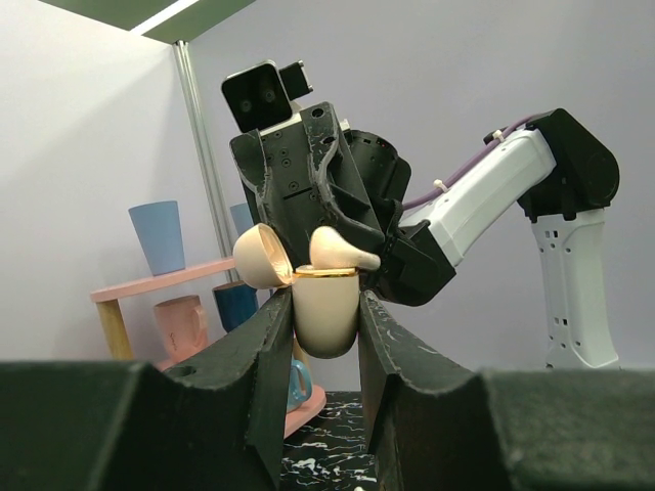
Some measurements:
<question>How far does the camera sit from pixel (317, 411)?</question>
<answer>About 32.2 inches.</answer>
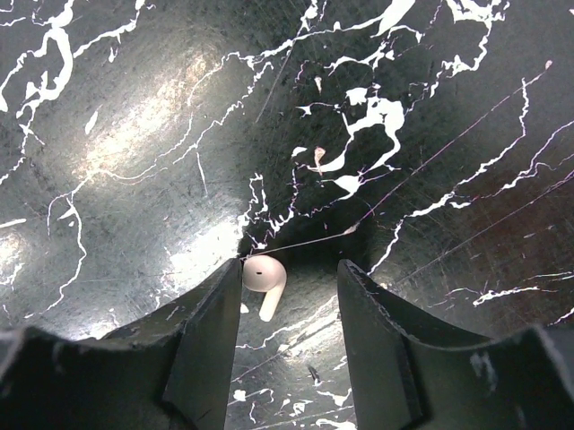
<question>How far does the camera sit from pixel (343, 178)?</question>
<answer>About 5.6 inches.</answer>
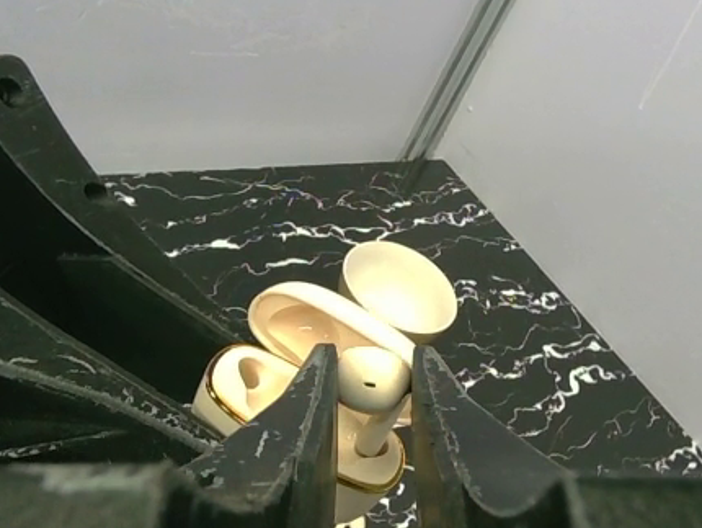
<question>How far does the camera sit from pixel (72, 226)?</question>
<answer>About 6.5 inches.</answer>
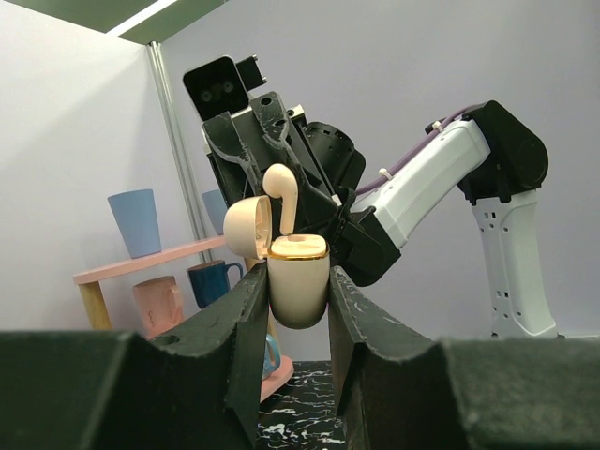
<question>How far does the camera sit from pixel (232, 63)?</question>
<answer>About 10.8 inches.</answer>
